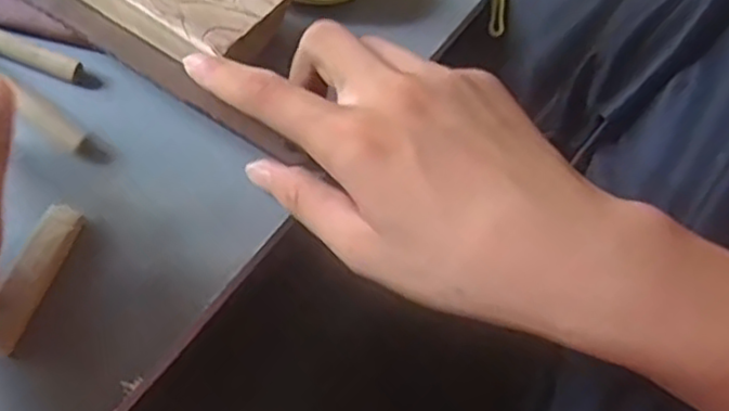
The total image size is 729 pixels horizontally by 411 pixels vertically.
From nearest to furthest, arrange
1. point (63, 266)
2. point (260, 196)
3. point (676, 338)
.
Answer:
point (676, 338)
point (63, 266)
point (260, 196)

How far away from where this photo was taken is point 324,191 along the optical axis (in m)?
0.303

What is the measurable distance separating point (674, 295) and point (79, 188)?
23.9cm

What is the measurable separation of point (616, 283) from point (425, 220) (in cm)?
6.5

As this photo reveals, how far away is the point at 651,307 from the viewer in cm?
26.5

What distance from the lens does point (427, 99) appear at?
0.284m

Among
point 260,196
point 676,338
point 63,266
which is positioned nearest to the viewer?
point 676,338

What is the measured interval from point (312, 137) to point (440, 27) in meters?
0.162

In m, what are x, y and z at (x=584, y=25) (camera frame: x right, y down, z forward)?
(0.112, -0.095, 0.413)

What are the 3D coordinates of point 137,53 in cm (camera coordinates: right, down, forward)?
(-10.8, -7.2, 34.0)

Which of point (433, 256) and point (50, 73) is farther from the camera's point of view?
point (50, 73)

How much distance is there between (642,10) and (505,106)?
0.142m

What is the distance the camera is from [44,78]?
0.338 meters

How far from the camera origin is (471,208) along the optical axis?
0.268 meters

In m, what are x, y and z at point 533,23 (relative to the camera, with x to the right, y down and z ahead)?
(0.091, -0.101, 0.432)

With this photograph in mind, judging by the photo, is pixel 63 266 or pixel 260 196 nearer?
pixel 63 266

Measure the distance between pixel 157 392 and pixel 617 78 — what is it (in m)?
0.339

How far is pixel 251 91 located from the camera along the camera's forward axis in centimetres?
29.4

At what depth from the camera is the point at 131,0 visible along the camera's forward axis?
336 millimetres

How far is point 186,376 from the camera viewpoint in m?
0.495

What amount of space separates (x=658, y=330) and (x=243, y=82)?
0.567ft

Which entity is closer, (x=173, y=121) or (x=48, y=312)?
(x=48, y=312)

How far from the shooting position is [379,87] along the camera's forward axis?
0.288 metres
